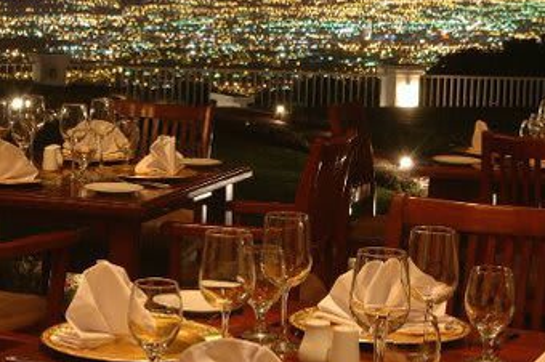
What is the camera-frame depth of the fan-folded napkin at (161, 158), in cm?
468.8
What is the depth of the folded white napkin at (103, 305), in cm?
227.3
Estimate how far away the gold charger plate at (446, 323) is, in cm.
238.3
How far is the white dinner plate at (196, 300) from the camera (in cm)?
252.4
